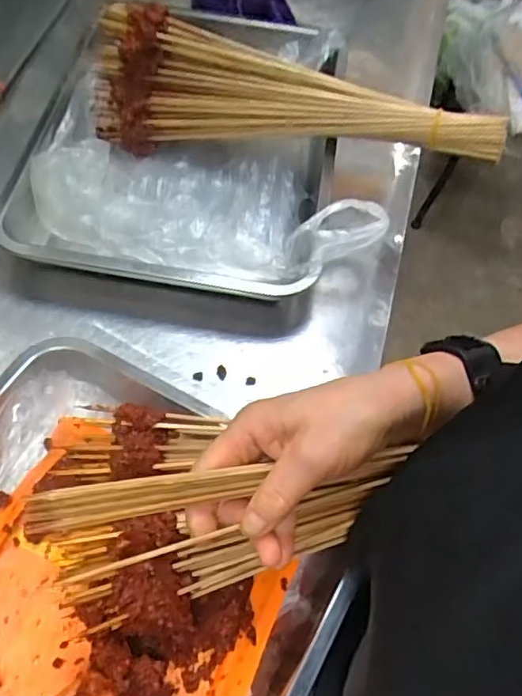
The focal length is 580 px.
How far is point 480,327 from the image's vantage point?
1.39m

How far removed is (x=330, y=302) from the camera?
1.773 feet

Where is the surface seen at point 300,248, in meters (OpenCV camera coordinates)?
(0.032, -0.084, 0.514)

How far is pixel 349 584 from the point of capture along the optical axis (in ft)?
1.12

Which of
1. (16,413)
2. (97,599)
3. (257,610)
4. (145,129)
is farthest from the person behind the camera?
(145,129)

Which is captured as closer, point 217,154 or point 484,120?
point 484,120

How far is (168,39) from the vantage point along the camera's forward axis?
1.869 ft

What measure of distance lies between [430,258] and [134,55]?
3.440 ft

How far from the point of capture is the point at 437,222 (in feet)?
4.89

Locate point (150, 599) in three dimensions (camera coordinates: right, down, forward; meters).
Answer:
(-0.063, 0.144, 0.312)

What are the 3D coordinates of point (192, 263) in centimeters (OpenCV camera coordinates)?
(-6.0, -7.1, 50.6)

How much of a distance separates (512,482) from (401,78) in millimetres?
821

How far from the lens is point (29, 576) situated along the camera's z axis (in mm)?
374

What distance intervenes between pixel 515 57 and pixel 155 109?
39.82 inches

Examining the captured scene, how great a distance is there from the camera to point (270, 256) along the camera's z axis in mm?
513

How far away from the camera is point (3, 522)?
1.248 feet

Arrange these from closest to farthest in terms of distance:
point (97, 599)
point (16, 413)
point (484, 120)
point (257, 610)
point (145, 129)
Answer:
point (97, 599) → point (257, 610) → point (16, 413) → point (484, 120) → point (145, 129)

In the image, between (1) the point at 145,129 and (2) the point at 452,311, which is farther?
(2) the point at 452,311

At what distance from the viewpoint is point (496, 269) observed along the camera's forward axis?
4.842 ft

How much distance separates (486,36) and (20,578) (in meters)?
1.42

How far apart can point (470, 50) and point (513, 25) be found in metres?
0.11

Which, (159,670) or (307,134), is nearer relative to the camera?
(159,670)

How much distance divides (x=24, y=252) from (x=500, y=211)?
135.5cm
